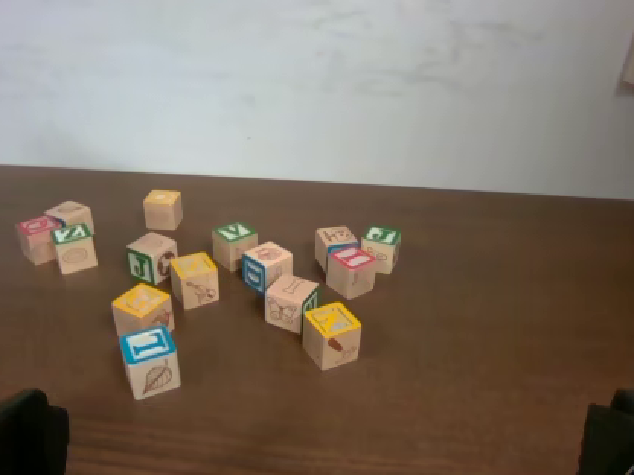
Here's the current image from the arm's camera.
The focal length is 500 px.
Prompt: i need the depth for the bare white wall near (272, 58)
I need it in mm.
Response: 554 mm

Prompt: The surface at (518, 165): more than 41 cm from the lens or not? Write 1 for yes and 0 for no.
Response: 1

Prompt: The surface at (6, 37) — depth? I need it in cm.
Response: 54.5 cm

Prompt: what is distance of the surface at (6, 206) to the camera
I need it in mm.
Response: 524 mm

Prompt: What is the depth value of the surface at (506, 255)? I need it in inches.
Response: 19.3 in

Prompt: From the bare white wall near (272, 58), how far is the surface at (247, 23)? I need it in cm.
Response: 4.5 cm

